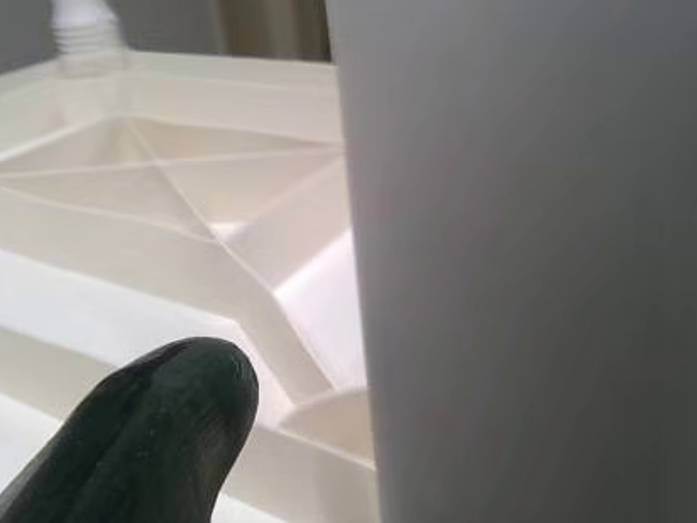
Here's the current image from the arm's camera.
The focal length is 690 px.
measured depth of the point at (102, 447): 6.6 cm
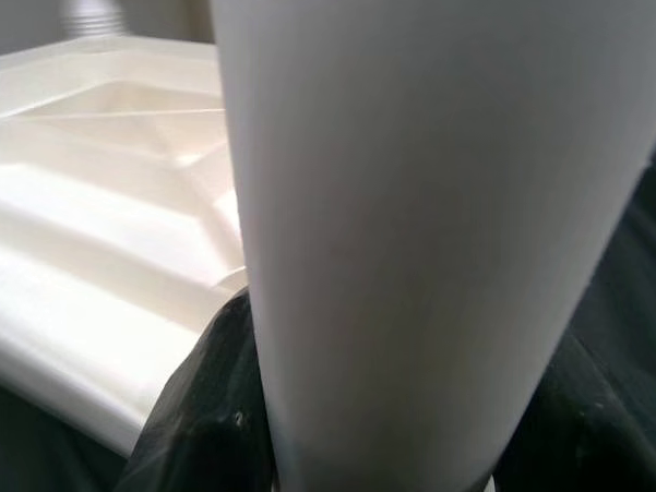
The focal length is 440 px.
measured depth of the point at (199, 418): 5.6 cm
